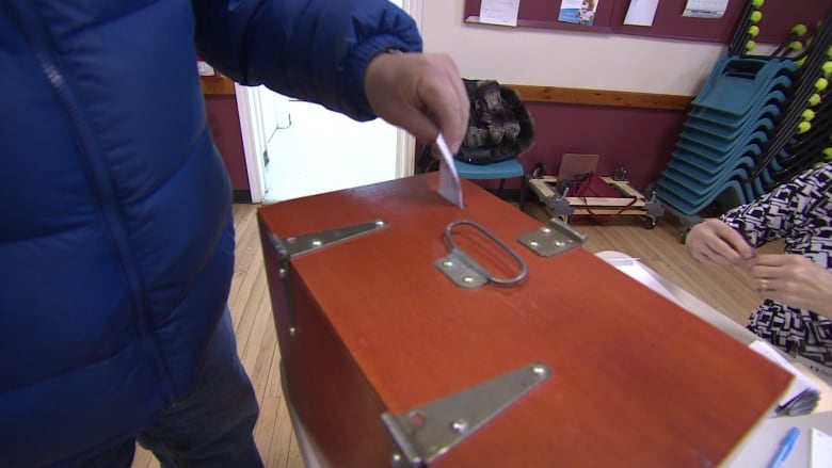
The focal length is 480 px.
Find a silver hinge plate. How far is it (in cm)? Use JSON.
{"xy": [553, 239], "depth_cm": 51.0}
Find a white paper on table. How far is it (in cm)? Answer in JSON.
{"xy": [641, 276], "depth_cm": 72.3}
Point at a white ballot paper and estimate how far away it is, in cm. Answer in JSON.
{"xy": [448, 174], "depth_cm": 54.8}
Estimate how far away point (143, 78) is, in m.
0.401
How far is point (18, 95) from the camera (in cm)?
35.3
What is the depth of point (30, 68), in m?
0.353
